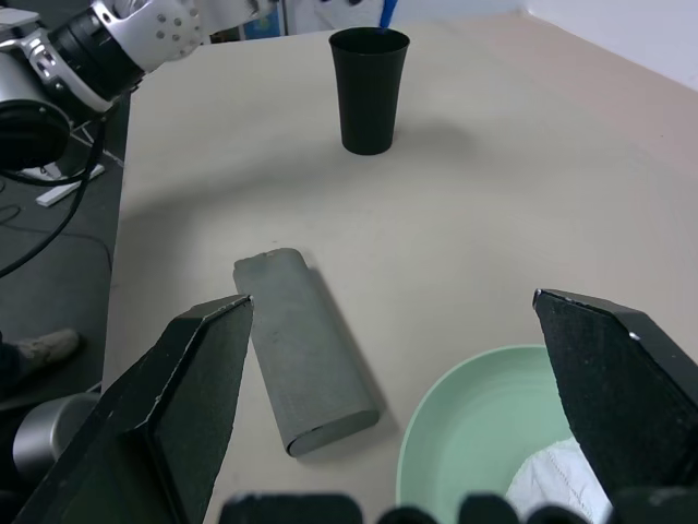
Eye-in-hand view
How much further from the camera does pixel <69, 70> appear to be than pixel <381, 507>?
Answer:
8.1 cm
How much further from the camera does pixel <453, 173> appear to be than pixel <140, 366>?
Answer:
38.4 cm
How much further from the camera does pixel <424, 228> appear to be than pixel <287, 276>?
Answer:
6.6 cm
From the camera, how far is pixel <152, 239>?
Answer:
37.8 cm
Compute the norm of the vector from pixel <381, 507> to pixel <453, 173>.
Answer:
33.2 cm
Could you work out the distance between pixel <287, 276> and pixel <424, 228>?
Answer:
14.0 cm
